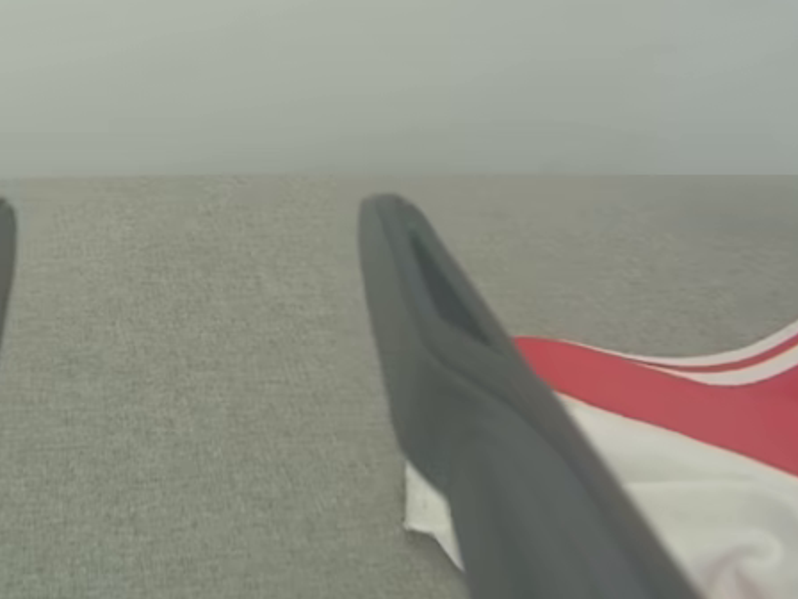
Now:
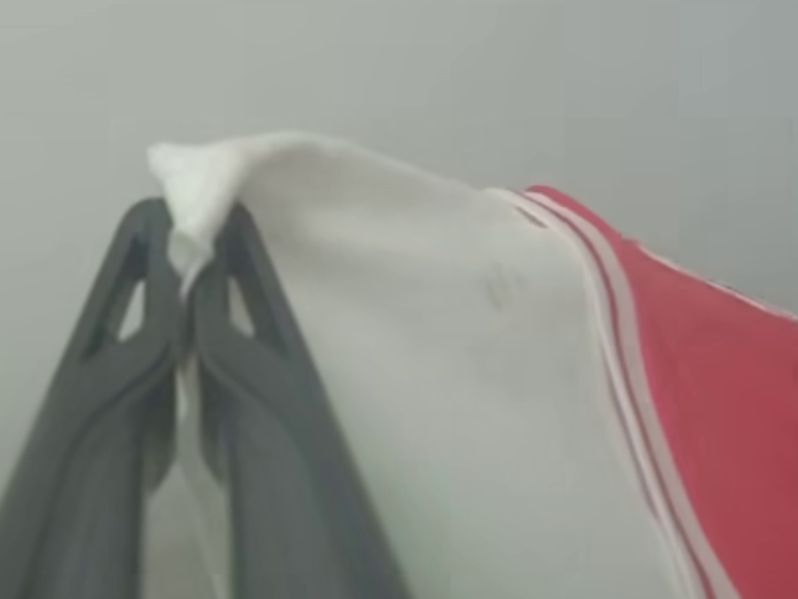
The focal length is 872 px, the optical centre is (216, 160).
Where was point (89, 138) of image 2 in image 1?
out of view
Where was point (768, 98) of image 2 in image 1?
out of view
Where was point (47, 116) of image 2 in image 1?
out of view
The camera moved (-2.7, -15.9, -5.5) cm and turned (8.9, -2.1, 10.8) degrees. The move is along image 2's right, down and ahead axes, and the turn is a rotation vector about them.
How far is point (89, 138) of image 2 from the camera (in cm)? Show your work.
In image 1: out of view, so can't triangulate
Depth ≈ 63.7 cm
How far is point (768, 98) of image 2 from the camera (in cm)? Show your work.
In image 1: out of view, so can't triangulate
Depth ≈ 74.0 cm
